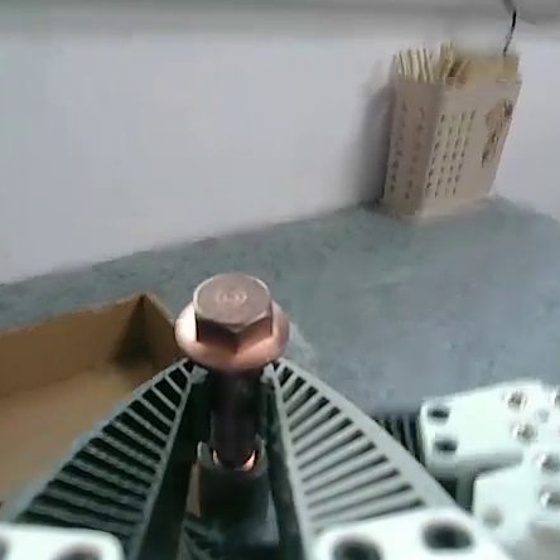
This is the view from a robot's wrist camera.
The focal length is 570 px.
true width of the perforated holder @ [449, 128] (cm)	14
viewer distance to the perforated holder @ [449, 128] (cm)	62
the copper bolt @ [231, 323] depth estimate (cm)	10
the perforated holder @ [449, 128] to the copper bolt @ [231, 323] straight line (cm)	59
